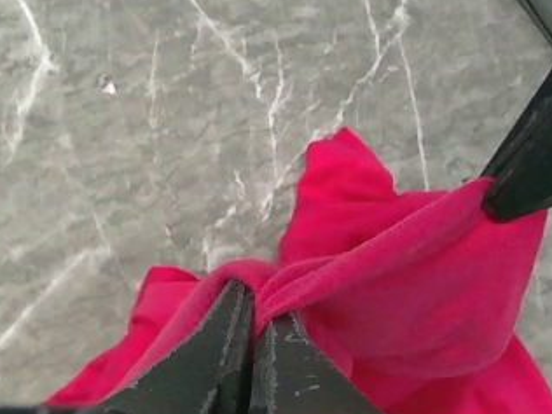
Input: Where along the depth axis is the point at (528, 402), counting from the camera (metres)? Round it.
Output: 0.33
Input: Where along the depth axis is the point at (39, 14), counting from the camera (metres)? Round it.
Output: 0.44
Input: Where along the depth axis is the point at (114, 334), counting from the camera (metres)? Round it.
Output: 0.36
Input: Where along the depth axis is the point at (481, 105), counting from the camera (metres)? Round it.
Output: 0.50
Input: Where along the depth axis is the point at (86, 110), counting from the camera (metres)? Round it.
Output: 0.42
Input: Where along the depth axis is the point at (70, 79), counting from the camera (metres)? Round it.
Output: 0.43
